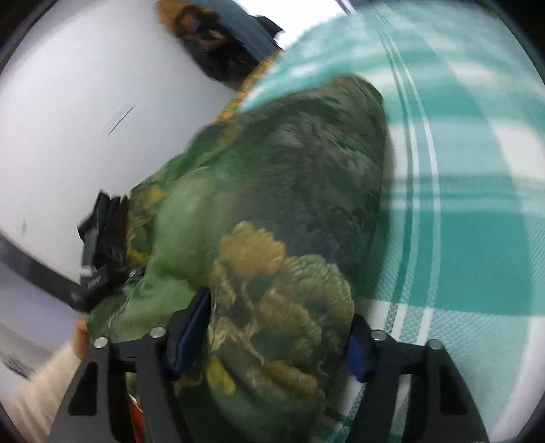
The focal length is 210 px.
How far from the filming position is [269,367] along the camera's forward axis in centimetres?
6.8

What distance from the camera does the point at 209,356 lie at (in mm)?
77

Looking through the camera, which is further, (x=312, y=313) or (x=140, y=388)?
(x=312, y=313)

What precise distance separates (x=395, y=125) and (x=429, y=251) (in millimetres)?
130

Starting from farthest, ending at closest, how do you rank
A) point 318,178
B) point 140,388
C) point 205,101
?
point 205,101
point 318,178
point 140,388

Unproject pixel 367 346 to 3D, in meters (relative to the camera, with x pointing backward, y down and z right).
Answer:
(-0.068, 0.044, 0.039)

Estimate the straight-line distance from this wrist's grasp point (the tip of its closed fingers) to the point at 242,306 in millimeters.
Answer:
52

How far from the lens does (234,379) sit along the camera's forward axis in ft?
0.221

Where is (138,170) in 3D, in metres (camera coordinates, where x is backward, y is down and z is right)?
(-1.345, -0.511, -1.009)

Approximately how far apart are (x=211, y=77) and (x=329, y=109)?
2.291 metres

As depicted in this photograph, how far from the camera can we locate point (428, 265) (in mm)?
93

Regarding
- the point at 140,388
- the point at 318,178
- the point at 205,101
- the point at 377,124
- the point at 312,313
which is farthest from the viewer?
the point at 205,101

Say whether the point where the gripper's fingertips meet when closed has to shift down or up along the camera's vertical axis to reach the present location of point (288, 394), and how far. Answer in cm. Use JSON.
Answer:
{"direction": "down", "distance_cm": 2.3}

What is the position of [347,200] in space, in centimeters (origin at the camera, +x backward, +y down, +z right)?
(-9.5, -1.7, 3.8)

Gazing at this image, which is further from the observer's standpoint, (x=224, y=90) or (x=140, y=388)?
(x=224, y=90)

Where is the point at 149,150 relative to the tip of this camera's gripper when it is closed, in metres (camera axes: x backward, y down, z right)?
(-1.263, -0.732, -0.958)

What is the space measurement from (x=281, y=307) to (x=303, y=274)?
1.5cm

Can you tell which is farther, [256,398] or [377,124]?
[377,124]

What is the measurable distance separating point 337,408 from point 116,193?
1683 millimetres

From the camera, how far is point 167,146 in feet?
4.962

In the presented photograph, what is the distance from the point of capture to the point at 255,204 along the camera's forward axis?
3.72 inches

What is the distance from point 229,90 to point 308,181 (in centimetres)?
240.5

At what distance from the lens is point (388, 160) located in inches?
5.57

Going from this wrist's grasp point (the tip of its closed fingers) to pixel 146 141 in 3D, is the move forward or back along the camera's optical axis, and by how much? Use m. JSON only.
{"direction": "forward", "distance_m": 1.228}

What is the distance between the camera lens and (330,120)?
0.375 feet

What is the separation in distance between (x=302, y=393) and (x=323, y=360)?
1.6cm

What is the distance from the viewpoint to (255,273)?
0.083 meters
